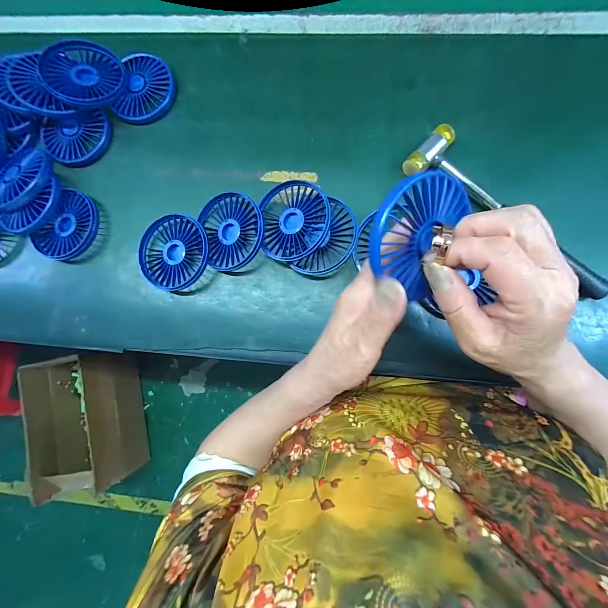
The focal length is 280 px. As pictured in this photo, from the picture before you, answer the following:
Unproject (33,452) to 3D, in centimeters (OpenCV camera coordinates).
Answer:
(-77.0, 42.3, 80.7)

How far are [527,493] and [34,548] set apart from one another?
4.878 feet

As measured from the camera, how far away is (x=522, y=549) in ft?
0.484

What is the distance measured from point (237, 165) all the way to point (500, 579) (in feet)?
1.351

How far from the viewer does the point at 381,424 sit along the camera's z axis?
22.4 cm

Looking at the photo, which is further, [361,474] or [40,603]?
[40,603]

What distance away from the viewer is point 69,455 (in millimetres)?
878

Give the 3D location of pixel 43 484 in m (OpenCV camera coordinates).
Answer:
(-0.748, 0.516, 0.812)

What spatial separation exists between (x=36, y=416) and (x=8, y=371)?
321 mm

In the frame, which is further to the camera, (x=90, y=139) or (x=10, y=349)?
(x=10, y=349)

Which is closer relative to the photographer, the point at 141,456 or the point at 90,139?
the point at 90,139

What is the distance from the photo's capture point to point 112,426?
85.1 centimetres

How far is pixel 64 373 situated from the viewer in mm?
974

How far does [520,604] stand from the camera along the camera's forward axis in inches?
5.02

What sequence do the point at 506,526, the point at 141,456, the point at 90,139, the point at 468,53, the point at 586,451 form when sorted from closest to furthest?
the point at 506,526 → the point at 586,451 → the point at 468,53 → the point at 90,139 → the point at 141,456

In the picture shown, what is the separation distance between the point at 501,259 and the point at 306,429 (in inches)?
7.33

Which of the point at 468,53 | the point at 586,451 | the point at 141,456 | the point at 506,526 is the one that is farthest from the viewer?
the point at 141,456

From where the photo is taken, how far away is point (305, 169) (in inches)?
13.46

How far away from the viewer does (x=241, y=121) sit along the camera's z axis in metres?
0.356

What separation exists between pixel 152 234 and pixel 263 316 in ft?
0.543

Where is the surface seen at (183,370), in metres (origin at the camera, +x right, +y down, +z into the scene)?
(-0.449, 0.245, 1.053)

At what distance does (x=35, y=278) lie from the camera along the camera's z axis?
361 mm

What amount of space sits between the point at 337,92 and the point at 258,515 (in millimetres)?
434
